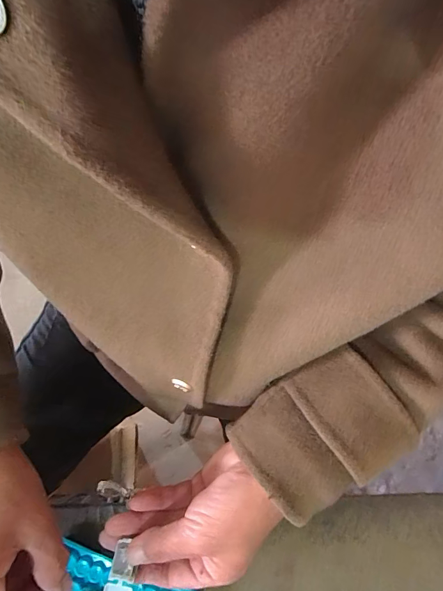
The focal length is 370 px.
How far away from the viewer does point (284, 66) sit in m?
0.121

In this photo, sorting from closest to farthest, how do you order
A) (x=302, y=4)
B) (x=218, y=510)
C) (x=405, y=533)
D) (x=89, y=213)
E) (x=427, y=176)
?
(x=302, y=4), (x=427, y=176), (x=89, y=213), (x=218, y=510), (x=405, y=533)

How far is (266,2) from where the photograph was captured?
0.114 m

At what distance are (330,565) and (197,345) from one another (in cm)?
22.7

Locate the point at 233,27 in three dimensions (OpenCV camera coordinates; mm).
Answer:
(3, -78, 120)

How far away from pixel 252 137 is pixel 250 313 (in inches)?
4.19

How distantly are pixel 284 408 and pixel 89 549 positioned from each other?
0.195m

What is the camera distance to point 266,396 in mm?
263

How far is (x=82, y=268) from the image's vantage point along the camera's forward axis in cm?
21.2

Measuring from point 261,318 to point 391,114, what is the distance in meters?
0.113

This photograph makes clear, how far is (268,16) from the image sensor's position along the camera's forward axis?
0.116 meters

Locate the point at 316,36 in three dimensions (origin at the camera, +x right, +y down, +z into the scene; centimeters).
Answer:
(2.6, -7.2, 11.5)

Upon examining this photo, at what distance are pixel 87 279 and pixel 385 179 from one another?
16.1cm

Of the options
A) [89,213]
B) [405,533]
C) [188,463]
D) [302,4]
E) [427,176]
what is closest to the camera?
[302,4]

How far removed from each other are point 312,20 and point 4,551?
0.928 ft

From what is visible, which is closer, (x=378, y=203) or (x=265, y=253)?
(x=378, y=203)

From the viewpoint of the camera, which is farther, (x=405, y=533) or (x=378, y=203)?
(x=405, y=533)

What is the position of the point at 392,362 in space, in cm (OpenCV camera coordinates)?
(10.9, 4.5, 24.2)

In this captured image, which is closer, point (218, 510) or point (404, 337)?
point (218, 510)

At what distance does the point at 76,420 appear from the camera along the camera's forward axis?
426 mm

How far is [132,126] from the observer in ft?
0.416

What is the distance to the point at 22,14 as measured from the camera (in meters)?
0.100

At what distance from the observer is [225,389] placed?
9.97 inches
